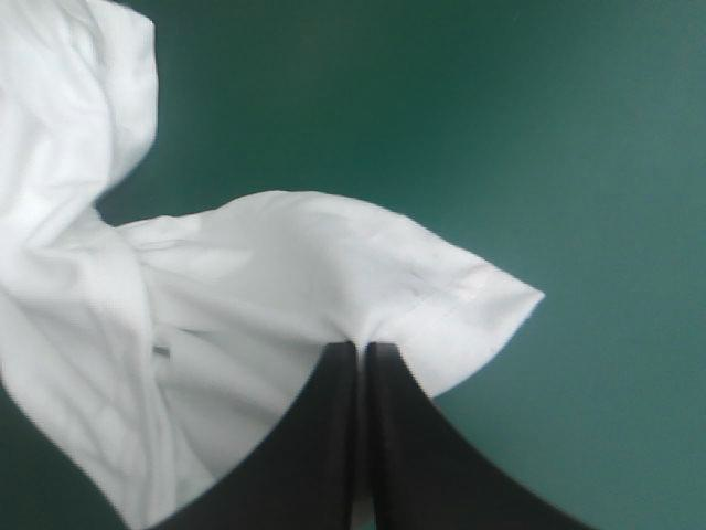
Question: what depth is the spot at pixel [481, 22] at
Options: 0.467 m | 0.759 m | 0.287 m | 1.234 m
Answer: 0.287 m

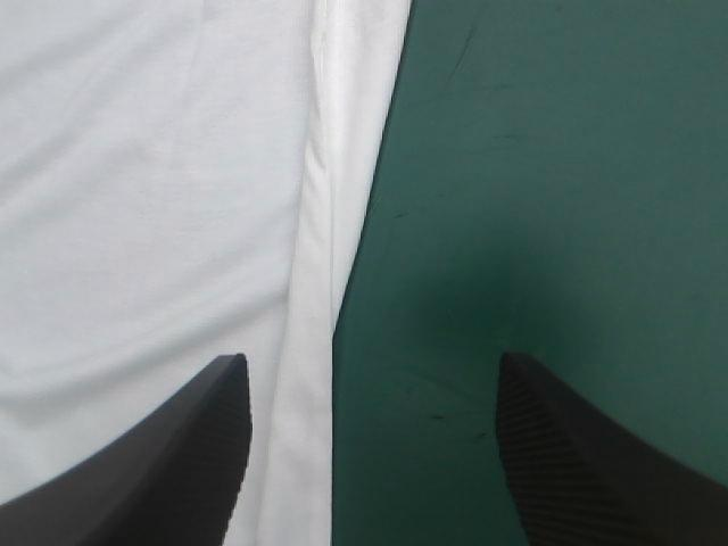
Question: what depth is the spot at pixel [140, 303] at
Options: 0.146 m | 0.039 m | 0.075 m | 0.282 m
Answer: 0.282 m

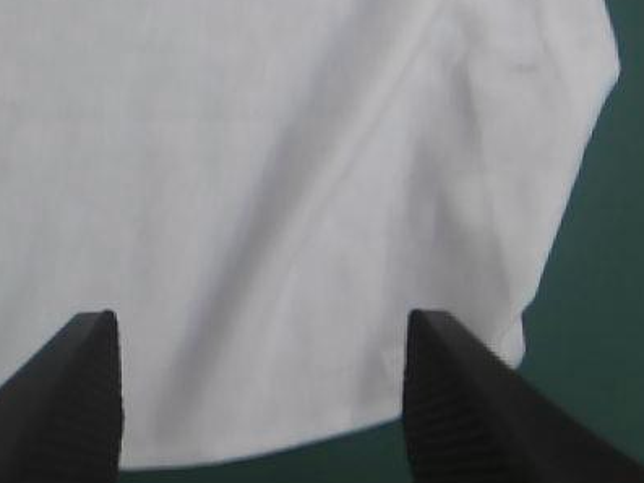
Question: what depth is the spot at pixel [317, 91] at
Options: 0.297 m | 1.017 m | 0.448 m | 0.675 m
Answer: 0.297 m

